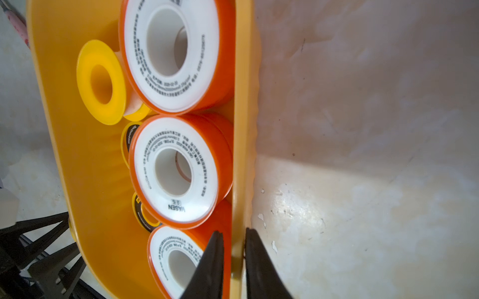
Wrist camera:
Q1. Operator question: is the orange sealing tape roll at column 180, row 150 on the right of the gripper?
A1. No.

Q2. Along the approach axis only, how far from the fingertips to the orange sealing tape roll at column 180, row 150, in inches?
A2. The orange sealing tape roll at column 180, row 150 lies ahead of the gripper tips, along the gripper axis, by 1.2 inches.

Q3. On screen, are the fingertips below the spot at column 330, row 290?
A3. No.

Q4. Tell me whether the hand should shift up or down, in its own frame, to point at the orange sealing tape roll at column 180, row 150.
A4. In the gripper frame, pointing straight at the orange sealing tape roll at column 180, row 150 requires the gripper to move up.

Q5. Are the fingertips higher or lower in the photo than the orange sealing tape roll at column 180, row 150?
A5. The fingertips are lower in the photo.

